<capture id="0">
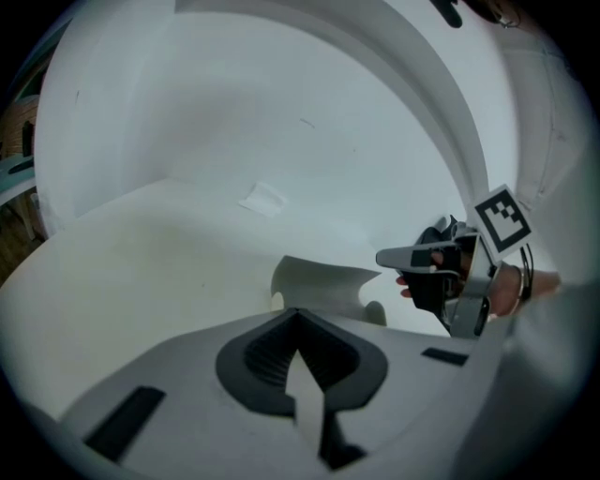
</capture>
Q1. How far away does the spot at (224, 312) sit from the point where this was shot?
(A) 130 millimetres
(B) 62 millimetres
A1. (A)

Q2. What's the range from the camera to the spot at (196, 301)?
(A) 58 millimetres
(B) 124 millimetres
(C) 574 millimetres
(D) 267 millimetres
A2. (B)

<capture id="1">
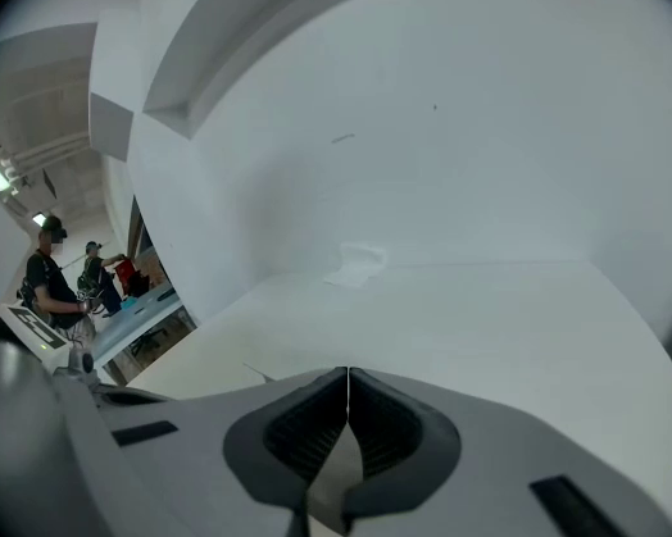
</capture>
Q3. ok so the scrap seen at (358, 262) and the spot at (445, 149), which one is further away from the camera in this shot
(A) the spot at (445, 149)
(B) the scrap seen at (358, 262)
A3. (B)

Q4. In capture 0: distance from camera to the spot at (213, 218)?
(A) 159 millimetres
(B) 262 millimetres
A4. (B)

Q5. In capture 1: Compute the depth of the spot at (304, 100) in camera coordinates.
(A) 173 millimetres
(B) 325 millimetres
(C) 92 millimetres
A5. (B)

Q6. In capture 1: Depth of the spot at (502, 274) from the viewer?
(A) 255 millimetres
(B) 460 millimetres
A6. (A)

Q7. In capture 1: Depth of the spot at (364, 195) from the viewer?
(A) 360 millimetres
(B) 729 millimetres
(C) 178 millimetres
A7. (A)

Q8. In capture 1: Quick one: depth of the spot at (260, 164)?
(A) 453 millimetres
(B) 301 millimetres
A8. (A)

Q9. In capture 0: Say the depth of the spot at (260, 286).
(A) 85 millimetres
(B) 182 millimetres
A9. (B)

